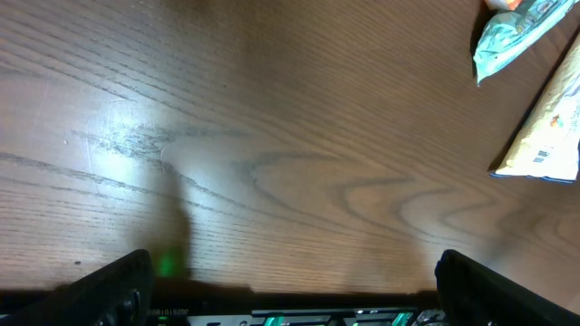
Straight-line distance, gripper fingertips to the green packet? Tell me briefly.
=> About 317 mm.
